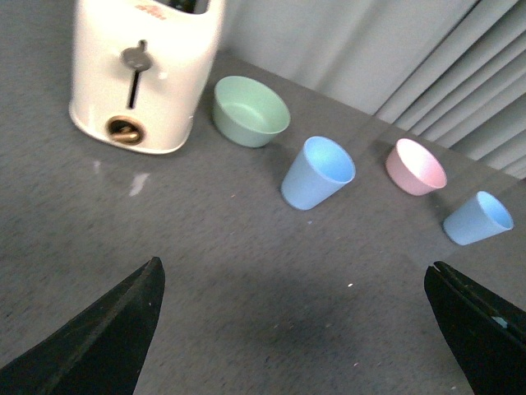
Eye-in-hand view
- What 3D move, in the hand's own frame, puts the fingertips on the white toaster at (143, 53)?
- Go 10.6 cm to the left, 4.2 cm up and 21.3 cm forward.
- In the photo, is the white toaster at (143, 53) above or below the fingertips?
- The white toaster at (143, 53) appears above the fingertips in the photo.
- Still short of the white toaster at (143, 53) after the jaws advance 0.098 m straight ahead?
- yep
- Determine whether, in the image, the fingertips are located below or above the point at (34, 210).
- The fingertips appear below the point at (34, 210) in the image.
